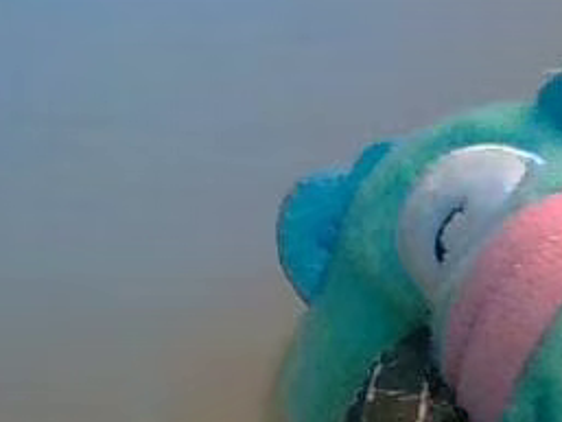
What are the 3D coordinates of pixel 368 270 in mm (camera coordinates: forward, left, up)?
(113, -11, -7)

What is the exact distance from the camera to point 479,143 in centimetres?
10.9

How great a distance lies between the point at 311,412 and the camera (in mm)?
125

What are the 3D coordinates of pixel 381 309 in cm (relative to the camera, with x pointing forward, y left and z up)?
(11.2, -1.3, -1.2)

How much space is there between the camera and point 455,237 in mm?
95

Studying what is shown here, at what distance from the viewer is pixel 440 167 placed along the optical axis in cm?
10.7

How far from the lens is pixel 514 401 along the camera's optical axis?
7.9 cm

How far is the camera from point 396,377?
8.8 cm

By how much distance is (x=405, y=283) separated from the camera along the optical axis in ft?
0.346

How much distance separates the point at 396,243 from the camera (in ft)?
0.354

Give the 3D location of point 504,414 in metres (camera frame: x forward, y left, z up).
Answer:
(0.079, -0.020, -0.019)

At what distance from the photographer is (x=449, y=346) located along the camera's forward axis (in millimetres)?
87
